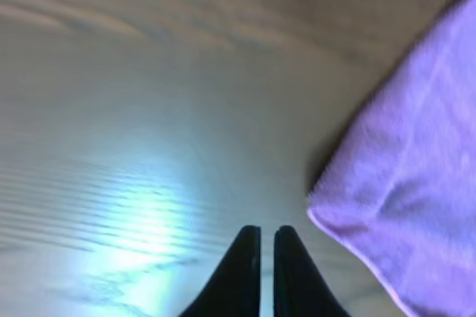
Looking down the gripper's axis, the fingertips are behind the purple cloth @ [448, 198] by nineteen centimetres.
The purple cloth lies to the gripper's right.
